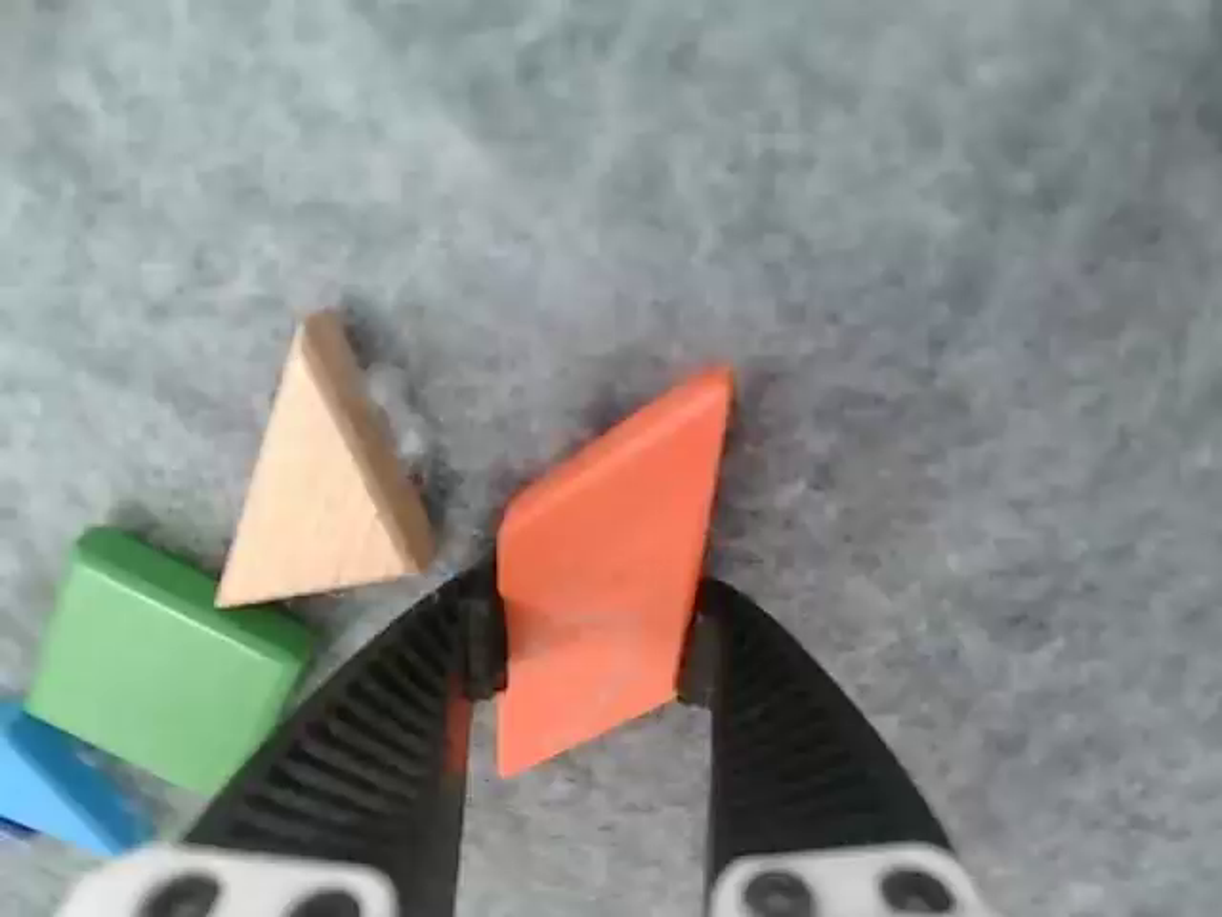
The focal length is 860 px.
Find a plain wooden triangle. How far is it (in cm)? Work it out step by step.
Location: (327, 480)
Opposite edges: (259, 453), (420, 500)
Size in the image = sqrt((420 - 259)^2 + (500 - 453)^2) = 168 px
Physical size ≈ 2.1 cm
Distance from the camera = focal length * physical size / size in the image = 860 * 2.1 / 168 = 10.8 cm
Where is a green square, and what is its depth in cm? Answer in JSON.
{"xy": [159, 660], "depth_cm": 13.1}
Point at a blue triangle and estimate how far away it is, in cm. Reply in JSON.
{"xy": [56, 791], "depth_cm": 14.6}
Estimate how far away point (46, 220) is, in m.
0.107
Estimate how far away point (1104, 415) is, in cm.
10.4
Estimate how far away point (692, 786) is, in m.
0.144
